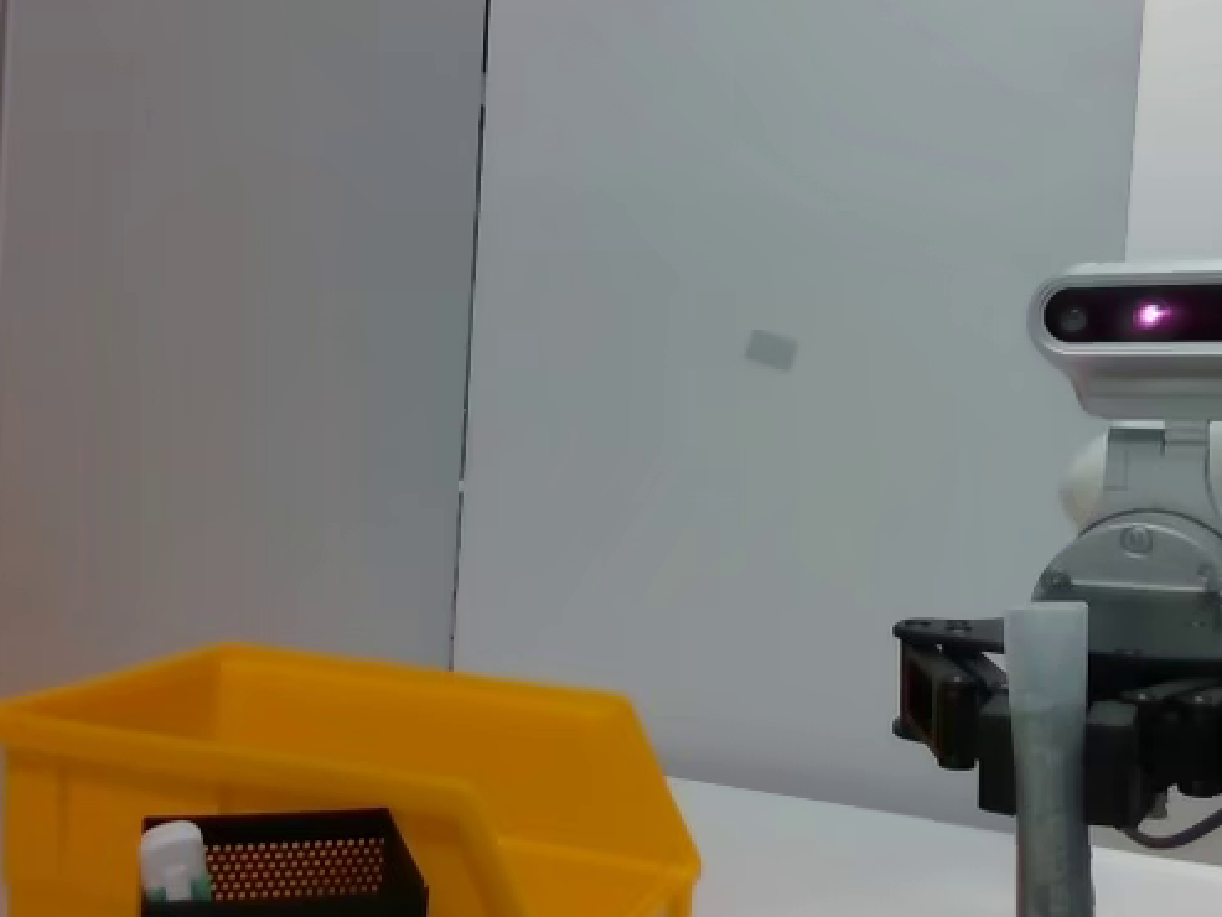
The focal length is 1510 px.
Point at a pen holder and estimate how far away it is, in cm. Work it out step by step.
Location: (283, 908)
Opposite edges: (140, 905), (427, 905)
Apparent span = 427 - 140 = 287 px
Actual span ≈ 7.1 cm
Depth = focal length · actual span / apparent span = 1510 · 7.1 / 287 = 37.4 cm
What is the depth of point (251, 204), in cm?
74.6
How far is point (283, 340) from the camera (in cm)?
77.9
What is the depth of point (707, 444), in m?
0.93
